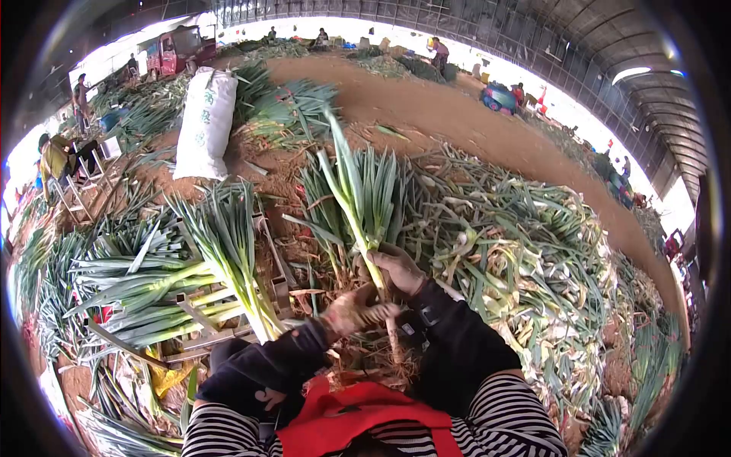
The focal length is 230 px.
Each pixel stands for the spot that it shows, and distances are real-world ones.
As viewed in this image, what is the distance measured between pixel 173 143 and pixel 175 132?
0.23 m

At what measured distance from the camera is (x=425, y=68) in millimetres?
3978

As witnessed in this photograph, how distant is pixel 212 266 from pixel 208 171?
2.907 ft

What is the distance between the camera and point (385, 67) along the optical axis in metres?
3.99

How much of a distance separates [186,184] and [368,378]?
154.3cm

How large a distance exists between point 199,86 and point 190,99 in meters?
0.10

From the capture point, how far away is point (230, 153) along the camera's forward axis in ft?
4.58

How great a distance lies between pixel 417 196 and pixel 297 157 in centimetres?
84.7

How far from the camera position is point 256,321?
21.73 inches

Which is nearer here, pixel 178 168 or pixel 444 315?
pixel 444 315

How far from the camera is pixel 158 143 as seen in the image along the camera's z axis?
149.9cm

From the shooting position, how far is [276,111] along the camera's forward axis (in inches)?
60.26

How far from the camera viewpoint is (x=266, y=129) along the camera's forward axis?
1.55 meters

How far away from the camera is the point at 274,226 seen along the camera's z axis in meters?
1.12

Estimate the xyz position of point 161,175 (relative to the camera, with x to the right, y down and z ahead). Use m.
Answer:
(-1.475, -0.393, 1.252)

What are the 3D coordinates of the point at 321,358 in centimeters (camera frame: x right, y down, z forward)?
(-6.2, 21.5, 33.9)

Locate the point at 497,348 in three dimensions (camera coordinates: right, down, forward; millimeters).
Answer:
(239, 206, 310)

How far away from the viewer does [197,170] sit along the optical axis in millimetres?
1221

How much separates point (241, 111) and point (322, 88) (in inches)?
28.49
